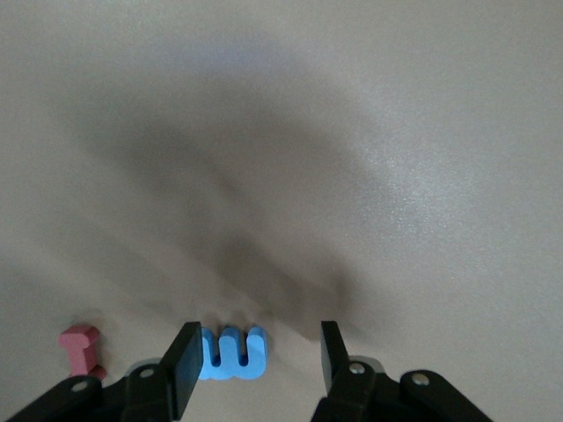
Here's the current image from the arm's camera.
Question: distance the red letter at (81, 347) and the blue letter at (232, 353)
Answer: I'd say 77 mm.

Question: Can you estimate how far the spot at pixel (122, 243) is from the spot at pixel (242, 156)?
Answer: 73 mm

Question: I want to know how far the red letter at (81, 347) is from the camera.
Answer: 168 mm or so.

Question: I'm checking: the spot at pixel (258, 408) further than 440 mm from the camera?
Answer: no

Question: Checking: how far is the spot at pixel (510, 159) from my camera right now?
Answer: Estimated at 145 mm.

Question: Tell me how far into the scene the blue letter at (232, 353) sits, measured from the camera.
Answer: It's 163 mm away.

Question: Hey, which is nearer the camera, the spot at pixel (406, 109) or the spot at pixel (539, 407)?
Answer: The spot at pixel (406, 109) is nearer.

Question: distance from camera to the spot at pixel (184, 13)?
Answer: 142 mm.

